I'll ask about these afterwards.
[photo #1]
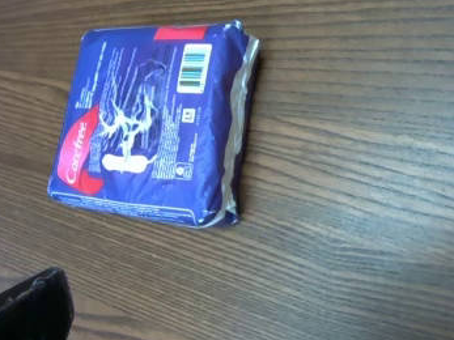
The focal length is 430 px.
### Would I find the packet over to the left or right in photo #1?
left

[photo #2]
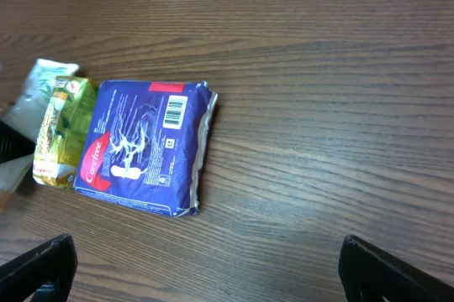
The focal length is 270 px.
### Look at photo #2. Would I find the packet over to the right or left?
left

